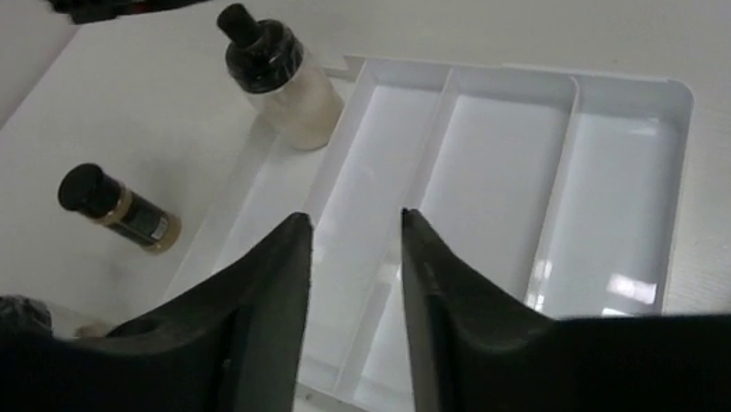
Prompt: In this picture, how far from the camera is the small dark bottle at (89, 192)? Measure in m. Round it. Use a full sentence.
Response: In this image, the depth of the small dark bottle at (89, 192) is roughly 0.41 metres.

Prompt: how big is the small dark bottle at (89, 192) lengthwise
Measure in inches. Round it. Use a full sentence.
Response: Physically, the small dark bottle at (89, 192) is about 4 inches in length.

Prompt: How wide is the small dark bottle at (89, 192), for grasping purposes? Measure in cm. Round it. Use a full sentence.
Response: The small dark bottle at (89, 192) is roughly 4 centimetres across.

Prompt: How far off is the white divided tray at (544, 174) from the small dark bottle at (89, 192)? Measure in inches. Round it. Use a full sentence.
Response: The Euclidean distance from the small dark bottle at (89, 192) to the white divided tray at (544, 174) measures 13 inches.

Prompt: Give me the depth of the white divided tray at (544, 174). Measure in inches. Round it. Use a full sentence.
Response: The camera sees the white divided tray at (544, 174) at a depth of 16 inches.

